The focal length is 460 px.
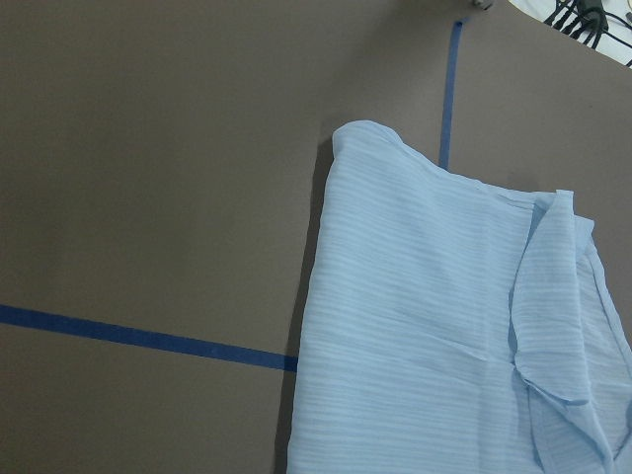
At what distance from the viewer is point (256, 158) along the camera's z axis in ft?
1.11

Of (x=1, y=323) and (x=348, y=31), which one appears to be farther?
(x=348, y=31)

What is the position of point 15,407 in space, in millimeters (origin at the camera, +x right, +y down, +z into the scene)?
(-167, 93, 253)

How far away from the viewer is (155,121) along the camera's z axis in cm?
31.7

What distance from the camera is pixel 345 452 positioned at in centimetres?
31.0

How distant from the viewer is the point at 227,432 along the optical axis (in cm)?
29.1

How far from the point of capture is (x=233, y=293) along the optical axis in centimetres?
31.2

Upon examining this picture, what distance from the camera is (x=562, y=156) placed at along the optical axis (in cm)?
46.6

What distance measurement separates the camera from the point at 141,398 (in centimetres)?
27.7

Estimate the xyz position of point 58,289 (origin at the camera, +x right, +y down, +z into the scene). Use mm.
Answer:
(-154, 30, 274)

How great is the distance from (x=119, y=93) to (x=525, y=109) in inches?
14.74

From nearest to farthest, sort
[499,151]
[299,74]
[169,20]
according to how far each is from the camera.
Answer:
[169,20] < [299,74] < [499,151]

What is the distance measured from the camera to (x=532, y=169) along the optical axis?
44.7cm

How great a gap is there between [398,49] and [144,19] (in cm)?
21.4

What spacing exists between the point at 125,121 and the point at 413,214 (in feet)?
0.74

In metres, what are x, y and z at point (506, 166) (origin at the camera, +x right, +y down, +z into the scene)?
(0.180, -0.070, 0.435)

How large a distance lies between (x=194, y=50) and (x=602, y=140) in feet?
1.42

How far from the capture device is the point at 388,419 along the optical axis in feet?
1.08

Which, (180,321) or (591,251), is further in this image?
(591,251)

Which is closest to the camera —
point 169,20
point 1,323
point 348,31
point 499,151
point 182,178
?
point 1,323

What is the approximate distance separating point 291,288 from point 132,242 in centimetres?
11.1

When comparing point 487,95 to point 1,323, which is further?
point 487,95

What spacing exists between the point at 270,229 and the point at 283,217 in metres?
0.01
